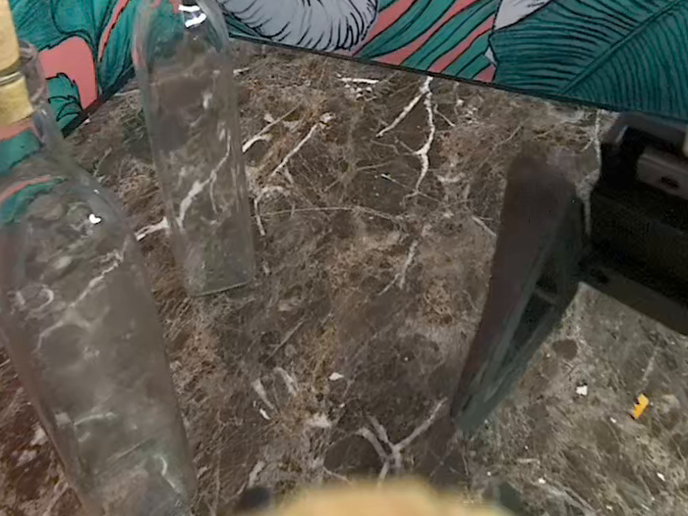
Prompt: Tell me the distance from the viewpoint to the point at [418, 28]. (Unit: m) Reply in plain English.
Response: The camera is separated from the point at [418, 28] by 0.74 m.

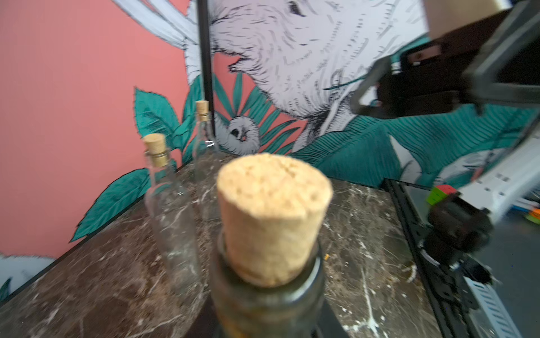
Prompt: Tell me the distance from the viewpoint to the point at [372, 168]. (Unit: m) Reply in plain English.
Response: The camera is separated from the point at [372, 168] by 0.70 m.

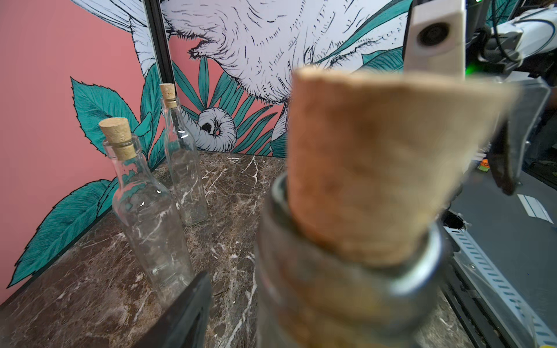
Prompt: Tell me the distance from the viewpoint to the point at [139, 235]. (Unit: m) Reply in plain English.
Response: The camera is separated from the point at [139, 235] by 0.22 m.

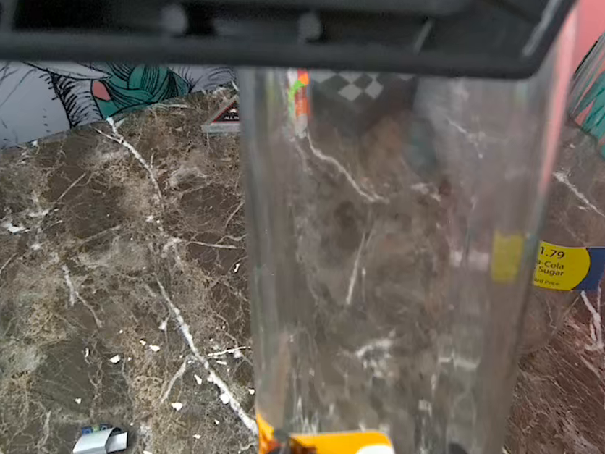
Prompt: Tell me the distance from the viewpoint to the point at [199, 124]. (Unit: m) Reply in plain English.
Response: The camera is separated from the point at [199, 124] by 0.61 m.

